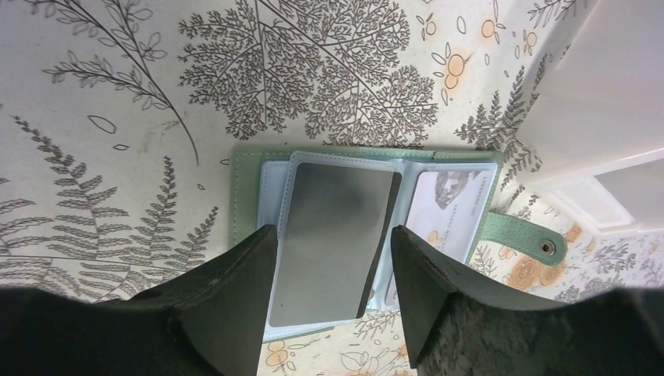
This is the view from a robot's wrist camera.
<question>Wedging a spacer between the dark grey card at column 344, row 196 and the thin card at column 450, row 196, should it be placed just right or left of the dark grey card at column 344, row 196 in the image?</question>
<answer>Right.</answer>
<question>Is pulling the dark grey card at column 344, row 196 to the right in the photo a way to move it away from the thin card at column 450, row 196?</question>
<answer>No.</answer>
